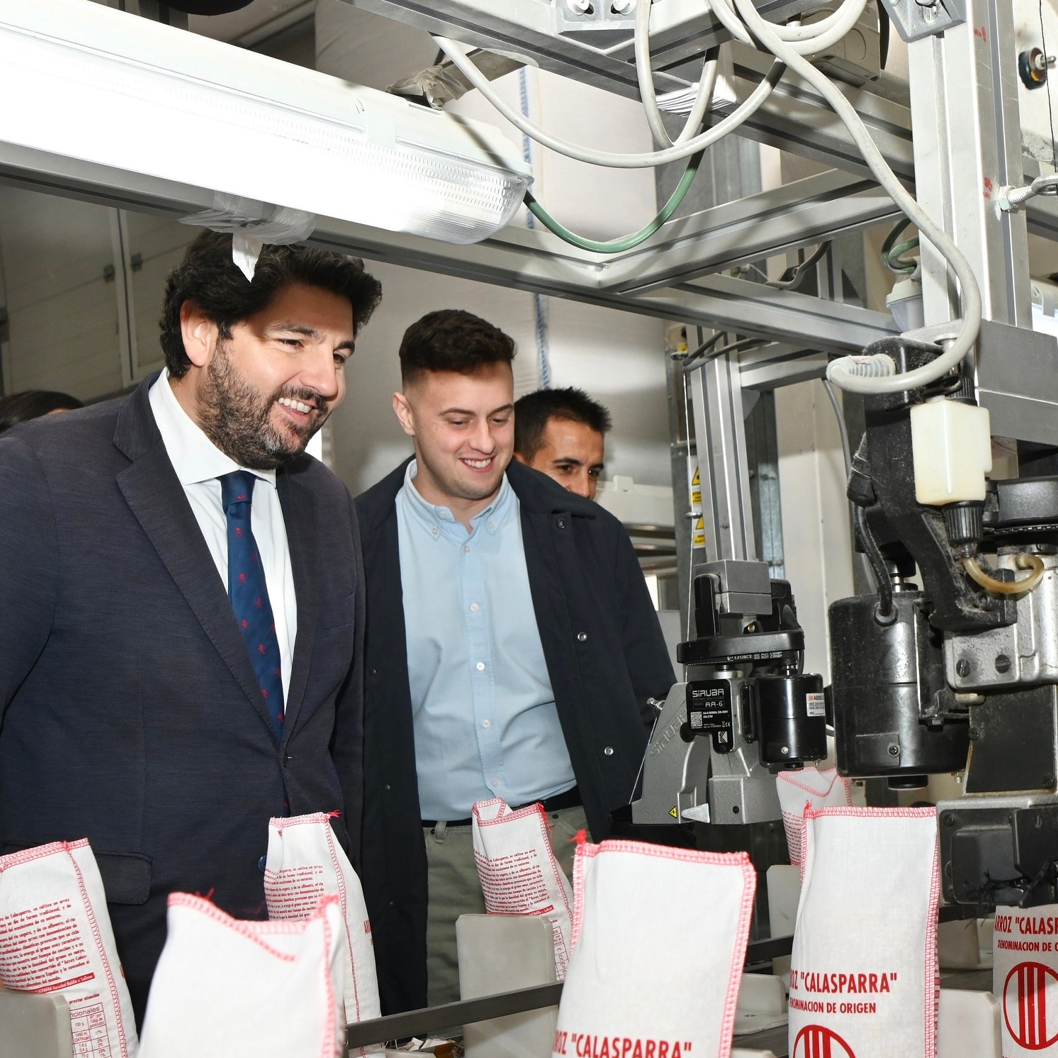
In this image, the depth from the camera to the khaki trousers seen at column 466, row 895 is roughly 8.3 ft.
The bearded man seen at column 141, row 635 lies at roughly 6.5 ft from the camera.
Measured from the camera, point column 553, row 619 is 8.7 ft away.
